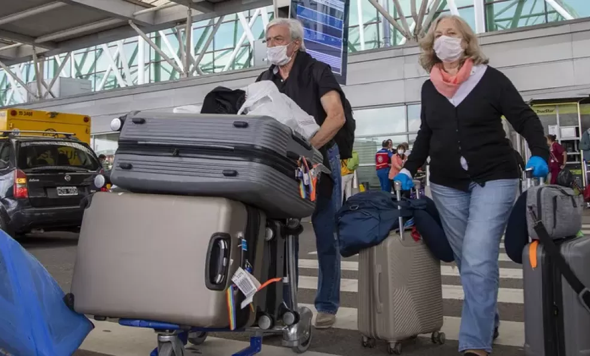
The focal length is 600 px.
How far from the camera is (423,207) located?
135 inches

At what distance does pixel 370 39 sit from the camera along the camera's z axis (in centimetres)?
2220

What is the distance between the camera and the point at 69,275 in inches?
249

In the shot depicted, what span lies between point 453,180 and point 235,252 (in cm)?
144

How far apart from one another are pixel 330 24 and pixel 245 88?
260 inches

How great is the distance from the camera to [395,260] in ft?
10.6

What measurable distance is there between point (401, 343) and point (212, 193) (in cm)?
157

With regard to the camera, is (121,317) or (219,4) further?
(219,4)

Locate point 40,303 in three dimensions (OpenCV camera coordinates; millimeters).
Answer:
(-1038, 511, 2445)

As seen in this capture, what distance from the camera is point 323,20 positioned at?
925cm

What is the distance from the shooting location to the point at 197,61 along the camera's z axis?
891 inches

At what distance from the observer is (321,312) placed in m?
3.92

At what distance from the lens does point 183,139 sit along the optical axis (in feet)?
8.17

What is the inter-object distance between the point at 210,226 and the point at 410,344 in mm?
1714

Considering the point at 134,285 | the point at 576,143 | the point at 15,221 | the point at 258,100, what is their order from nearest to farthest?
the point at 134,285
the point at 258,100
the point at 15,221
the point at 576,143

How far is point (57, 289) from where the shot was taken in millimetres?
2629

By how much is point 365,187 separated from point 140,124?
16266 mm

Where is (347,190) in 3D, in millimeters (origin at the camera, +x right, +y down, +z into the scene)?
(1316, 320, 14914)

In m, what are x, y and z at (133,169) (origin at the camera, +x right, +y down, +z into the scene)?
(-0.68, -0.04, 2.53)

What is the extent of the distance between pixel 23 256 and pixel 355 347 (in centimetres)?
190

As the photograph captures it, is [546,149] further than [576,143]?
No

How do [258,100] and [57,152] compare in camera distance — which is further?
[57,152]

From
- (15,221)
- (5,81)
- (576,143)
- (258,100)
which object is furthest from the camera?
(5,81)
